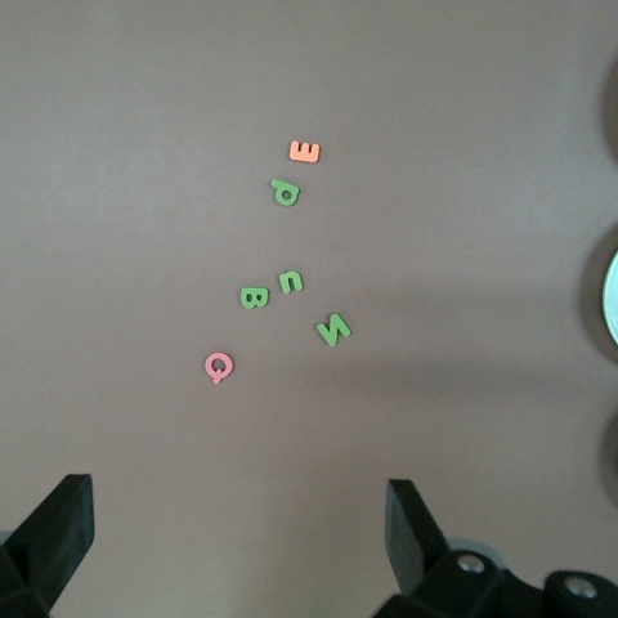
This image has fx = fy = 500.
The small green letter at (255, 296): how far above or below the gripper axis, as the wrist camera sees it? (Unit: millimeters) -> up 45 millimetres
Is the gripper going to be short of the small green letter at (255, 296) even after moving 200 millimetres in the direction it points? Yes or no? -> yes
